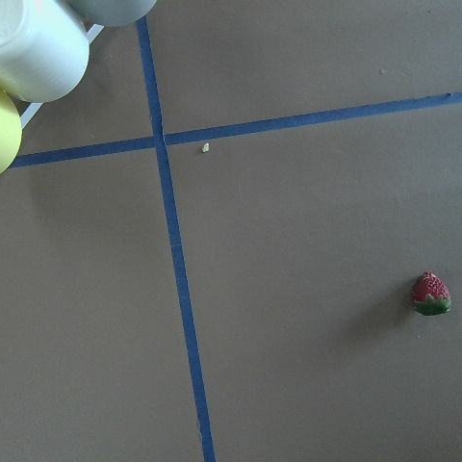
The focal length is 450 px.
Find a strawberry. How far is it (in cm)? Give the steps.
Position in the image: (431, 300)
Endpoints: (425, 272), (434, 315)
Apparent size = sqrt((434 - 425)^2 + (315 - 272)^2) = 44 px
Physical size ≈ 3.7 cm
Distance from the camera = focal length * physical size / apparent size = 450 * 3.7 / 44 = 37.8 cm
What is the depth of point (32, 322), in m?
0.39
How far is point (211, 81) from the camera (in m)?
0.39
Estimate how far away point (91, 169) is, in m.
0.39
